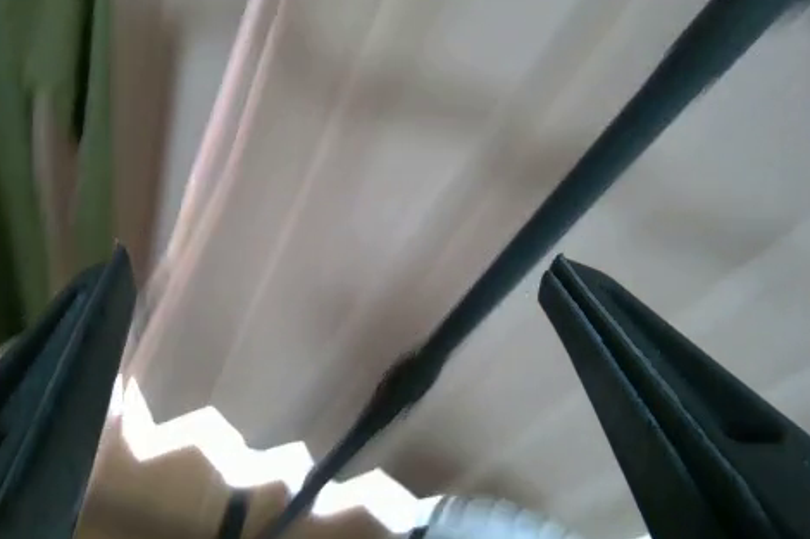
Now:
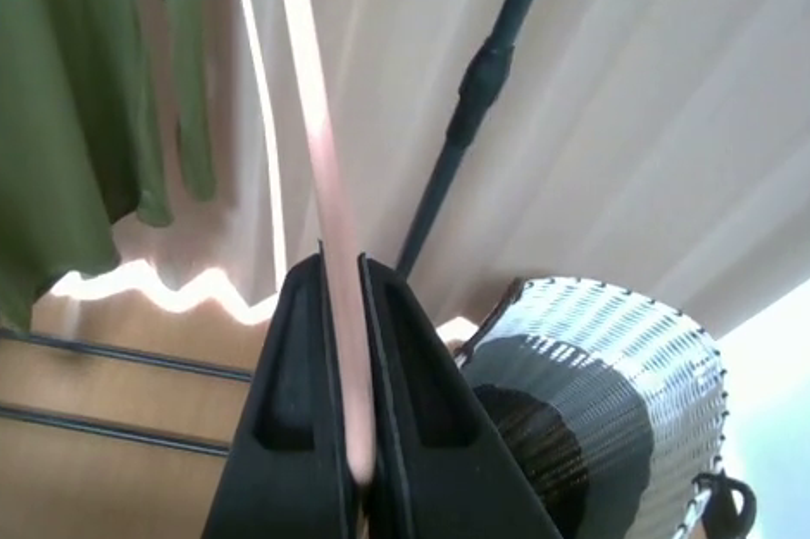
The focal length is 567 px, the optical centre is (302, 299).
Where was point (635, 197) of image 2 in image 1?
[559, 422]
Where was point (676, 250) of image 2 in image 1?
[591, 474]
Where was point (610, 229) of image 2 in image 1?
[532, 444]
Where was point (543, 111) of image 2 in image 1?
[484, 337]
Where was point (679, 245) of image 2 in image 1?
[595, 471]
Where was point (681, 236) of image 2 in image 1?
[598, 464]
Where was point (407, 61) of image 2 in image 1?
[356, 270]
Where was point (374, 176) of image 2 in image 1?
[305, 354]
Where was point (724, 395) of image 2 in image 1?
out of view
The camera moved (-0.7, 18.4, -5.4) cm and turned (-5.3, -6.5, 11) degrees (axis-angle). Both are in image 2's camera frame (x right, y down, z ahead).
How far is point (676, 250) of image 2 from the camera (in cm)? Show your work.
In image 1: (591, 474)
Lens distortion: small
Corrected for the turn = (591, 474) rotated by (5.3, 6.5, -11) degrees = (695, 361)
Parallax in y = 361 - 250 = 111 px
Pixels from centre = 361 - 299 = 62 px
Depth = (focal length * move down - pixels from centre * move ahead) / parallax = (567 * 18.4 - 62 * (-5.4)) / 111 = (10432.8 - (-334.8)) / 111 = 10767.6 / 111 = 97.0 cm
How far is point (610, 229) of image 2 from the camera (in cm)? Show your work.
In image 1: (532, 444)
Lens distortion: small
Corrected for the turn = (532, 444) rotated by (5.3, 6.5, -11) degrees = (626, 342)
Parallax in y = 342 - 229 = 113 px
Pixels from centre = 342 - 299 = 43 px
Depth = (focal length * move down - pixels from centre * move ahead) / parallax = (567 * 18.4 - 43 * (-5.4)) / 113 = (10432.8 - (-232.2)) / 113 = 10665 / 113 = 94.4 cm
